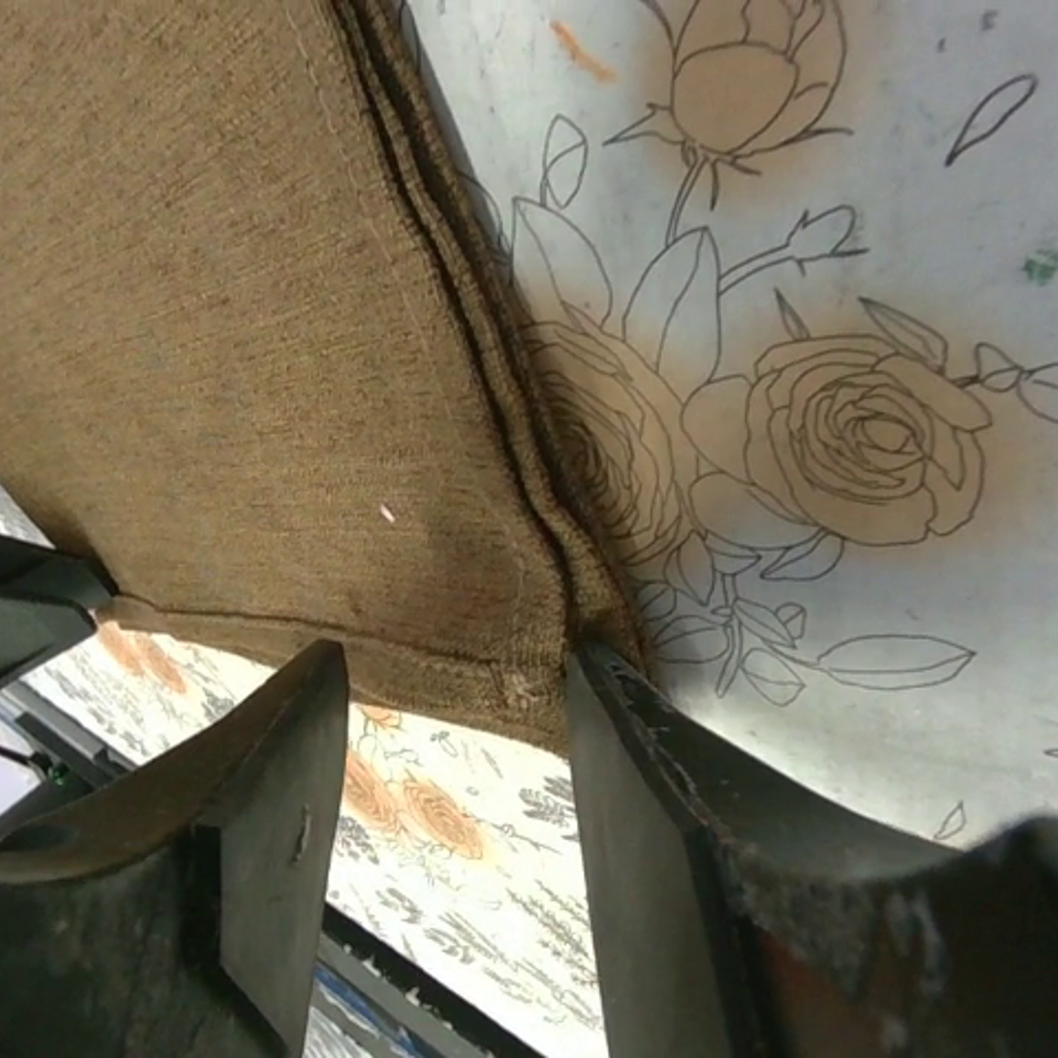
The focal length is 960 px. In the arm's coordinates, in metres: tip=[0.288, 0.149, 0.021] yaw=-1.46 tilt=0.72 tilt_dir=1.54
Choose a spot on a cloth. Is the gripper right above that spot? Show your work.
Cloth: at (124, 192)
Going straight down, the gripper lands at: (508, 609)
Gap right in the picture ~ -0.086 m
Gap up in the picture ~ 0.046 m
Picture right, in the arm's axes = (cos(yaw), sin(yaw)) = (cos(-1.46), sin(-1.46)) = (0.111, -0.994)
Picture up, in the arm's axes = (-sin(yaw), cos(yaw)) = (0.994, 0.111)
Move = gap right * picture right + gap up * picture up = -0.086 * (0.111, -0.994) + 0.046 * (0.994, 0.111) = (0.036, 0.091) m
New position = tip + move = (0.288, 0.149) + (0.036, 0.091) = (0.324, 0.240) m
Length of the move = sqrt(0.036**2 + 0.091**2) = 0.098 m
Lined up (within 0.02 m)? 0.098 >= 0.02, so no
